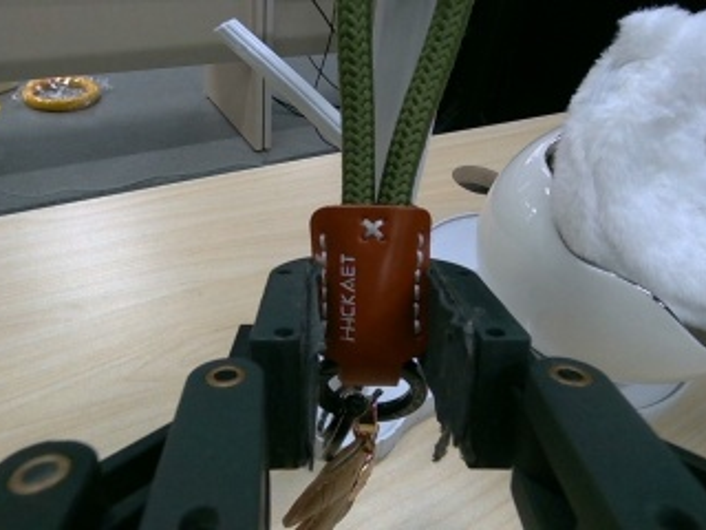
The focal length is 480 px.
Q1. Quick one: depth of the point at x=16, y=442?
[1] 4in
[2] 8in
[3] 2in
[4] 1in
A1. 2

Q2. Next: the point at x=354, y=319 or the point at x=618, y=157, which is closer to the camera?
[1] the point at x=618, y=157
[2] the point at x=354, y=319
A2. 2

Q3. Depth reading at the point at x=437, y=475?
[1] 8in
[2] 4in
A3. 1

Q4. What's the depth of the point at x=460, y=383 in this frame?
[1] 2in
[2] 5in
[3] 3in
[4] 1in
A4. 3

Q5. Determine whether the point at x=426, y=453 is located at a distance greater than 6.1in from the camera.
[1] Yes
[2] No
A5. 1

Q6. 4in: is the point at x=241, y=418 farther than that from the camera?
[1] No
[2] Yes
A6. 1

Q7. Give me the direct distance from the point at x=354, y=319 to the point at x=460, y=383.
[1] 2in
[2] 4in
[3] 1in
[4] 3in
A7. 3

